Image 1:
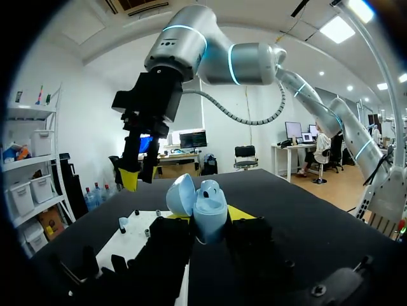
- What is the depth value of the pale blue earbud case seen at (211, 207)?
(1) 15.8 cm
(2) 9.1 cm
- 2
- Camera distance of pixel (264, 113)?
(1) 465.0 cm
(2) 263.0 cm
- 2
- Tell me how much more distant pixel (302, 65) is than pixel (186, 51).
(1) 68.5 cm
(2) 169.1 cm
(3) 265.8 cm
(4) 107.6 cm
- 2
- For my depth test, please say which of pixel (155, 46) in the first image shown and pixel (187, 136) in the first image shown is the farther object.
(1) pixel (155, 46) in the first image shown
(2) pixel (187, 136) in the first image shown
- 2
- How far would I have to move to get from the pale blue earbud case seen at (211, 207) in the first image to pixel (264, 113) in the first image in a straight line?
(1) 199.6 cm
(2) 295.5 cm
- 2
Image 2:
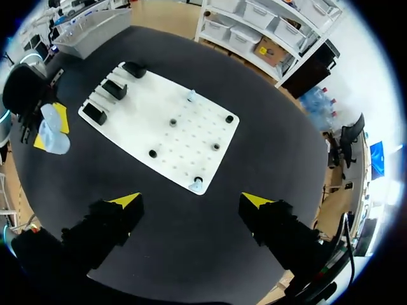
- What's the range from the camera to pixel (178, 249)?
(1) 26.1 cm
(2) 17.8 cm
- 2
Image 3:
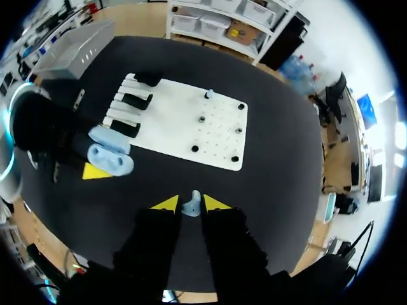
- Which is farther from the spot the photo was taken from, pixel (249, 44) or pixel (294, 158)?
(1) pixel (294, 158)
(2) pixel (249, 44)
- 2
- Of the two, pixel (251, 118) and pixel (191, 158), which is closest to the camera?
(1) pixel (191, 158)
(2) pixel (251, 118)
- 1
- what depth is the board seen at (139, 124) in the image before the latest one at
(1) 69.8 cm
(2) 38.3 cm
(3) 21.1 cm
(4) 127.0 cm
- 3
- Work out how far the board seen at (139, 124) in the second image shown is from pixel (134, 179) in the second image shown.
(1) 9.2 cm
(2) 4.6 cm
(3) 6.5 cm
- 1
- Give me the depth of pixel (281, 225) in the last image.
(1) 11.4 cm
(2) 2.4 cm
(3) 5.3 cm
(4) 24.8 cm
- 4
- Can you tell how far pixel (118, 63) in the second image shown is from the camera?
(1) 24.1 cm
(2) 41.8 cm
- 1
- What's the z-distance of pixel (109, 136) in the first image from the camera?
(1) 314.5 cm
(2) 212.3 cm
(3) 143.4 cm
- 2
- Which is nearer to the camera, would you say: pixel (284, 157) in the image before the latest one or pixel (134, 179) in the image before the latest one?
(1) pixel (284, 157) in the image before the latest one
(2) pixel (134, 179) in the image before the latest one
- 2
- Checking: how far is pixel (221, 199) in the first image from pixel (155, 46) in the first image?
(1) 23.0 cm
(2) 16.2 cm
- 1
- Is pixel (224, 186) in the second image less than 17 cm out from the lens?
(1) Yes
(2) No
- 2
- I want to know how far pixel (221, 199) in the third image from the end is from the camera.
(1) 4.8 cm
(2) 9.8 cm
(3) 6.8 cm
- 2
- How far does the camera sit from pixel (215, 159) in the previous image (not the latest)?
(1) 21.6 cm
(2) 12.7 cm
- 1
